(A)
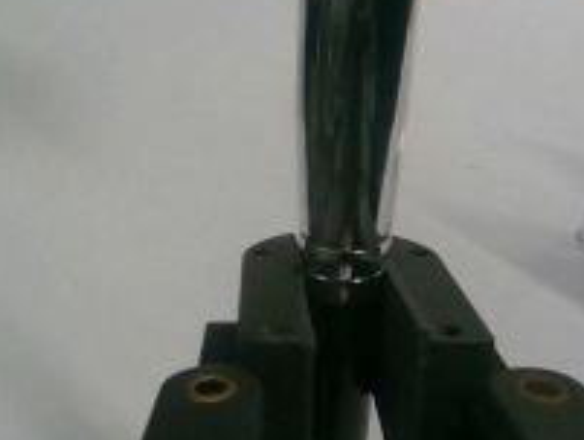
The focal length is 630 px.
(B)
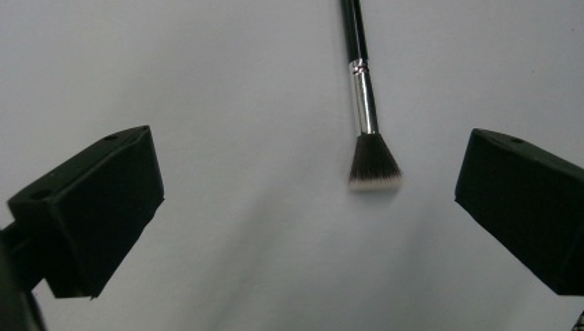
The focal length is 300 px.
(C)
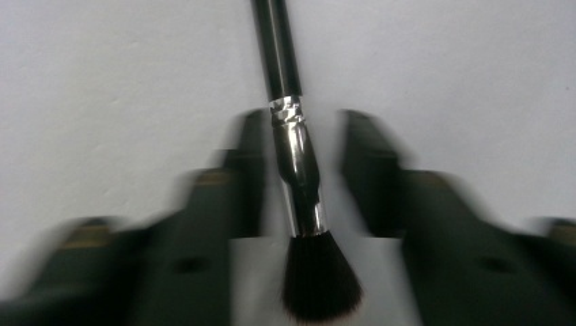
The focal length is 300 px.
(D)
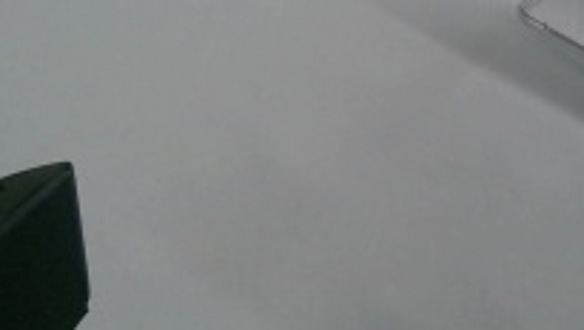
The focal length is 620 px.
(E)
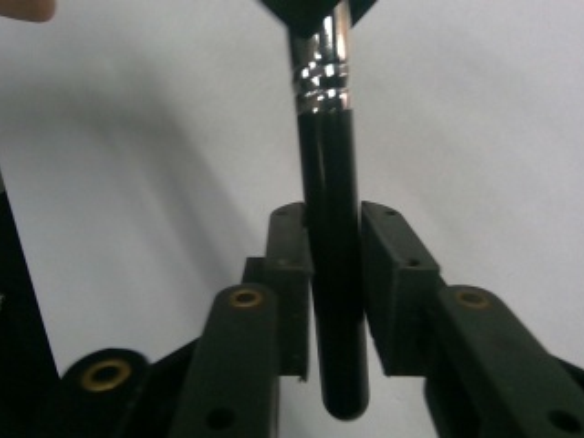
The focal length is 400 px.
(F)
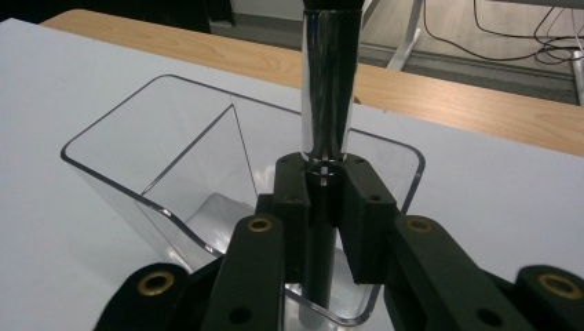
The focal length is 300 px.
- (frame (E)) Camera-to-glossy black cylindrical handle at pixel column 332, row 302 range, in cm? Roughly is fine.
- The glossy black cylindrical handle at pixel column 332, row 302 lies at roughly 9 cm from the camera.
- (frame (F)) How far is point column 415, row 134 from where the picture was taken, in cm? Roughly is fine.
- Point column 415, row 134 sits 25 cm from the camera.
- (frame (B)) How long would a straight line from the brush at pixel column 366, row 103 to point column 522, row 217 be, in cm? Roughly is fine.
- The straight-line distance between the brush at pixel column 366, row 103 and point column 522, row 217 is 12 cm.
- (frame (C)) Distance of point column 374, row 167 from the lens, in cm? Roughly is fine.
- The camera is separated from point column 374, row 167 by 8 cm.
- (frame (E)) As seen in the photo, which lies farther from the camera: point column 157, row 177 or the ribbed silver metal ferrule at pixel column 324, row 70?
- Between the ribbed silver metal ferrule at pixel column 324, row 70 and point column 157, row 177, the one that lies farther from the camera is point column 157, row 177.
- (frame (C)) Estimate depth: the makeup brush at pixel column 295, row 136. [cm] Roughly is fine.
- From where the picture was taken, the makeup brush at pixel column 295, row 136 is about 9 cm away.
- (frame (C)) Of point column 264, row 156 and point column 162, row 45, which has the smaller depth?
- Of point column 264, row 156 and point column 162, row 45, the one in front from the camera's view is point column 264, row 156.
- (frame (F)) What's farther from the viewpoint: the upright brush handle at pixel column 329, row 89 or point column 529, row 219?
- Between the upright brush handle at pixel column 329, row 89 and point column 529, row 219, the object deeper in the scene is point column 529, row 219.
